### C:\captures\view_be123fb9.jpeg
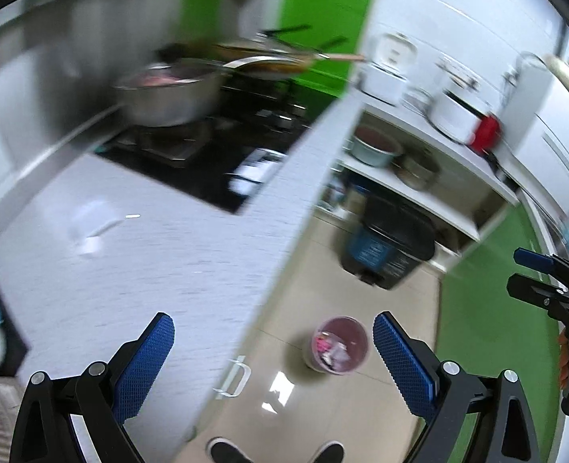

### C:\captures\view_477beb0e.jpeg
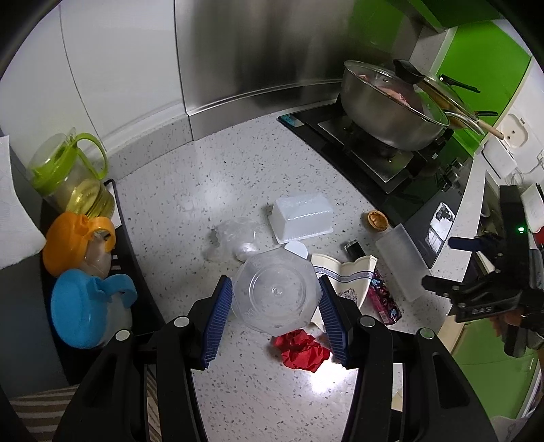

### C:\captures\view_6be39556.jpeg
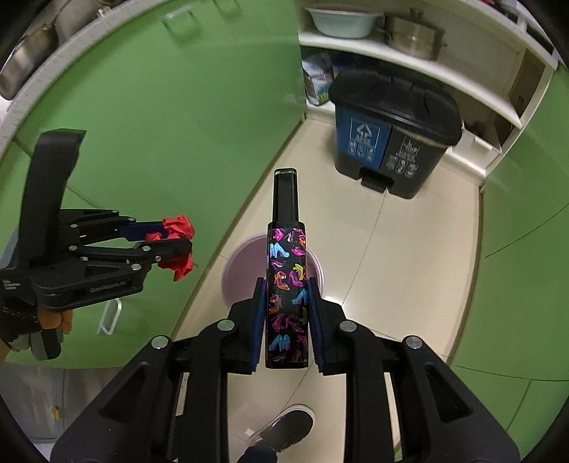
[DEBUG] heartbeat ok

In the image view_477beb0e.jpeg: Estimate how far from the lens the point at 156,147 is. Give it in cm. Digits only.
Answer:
30.8
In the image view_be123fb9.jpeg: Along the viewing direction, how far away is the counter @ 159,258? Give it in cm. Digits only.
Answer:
30.3
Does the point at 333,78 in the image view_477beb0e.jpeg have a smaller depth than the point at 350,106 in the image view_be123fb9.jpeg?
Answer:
yes
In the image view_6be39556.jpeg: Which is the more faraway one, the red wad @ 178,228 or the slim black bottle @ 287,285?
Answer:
red wad
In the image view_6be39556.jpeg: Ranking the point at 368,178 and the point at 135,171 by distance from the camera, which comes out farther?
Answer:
point at 368,178
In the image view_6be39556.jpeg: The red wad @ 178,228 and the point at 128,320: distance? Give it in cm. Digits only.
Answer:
45.0
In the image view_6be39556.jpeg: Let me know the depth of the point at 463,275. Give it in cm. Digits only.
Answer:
61.2
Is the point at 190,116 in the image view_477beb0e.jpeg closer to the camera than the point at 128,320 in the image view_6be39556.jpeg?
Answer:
yes
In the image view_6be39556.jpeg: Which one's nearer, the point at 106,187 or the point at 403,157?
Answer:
point at 106,187
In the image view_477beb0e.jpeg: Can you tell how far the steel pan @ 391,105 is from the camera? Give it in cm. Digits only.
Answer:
23.3
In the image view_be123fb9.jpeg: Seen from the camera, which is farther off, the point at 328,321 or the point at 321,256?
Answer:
point at 321,256
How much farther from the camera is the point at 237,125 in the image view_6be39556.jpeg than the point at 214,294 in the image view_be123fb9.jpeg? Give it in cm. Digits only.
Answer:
27.4
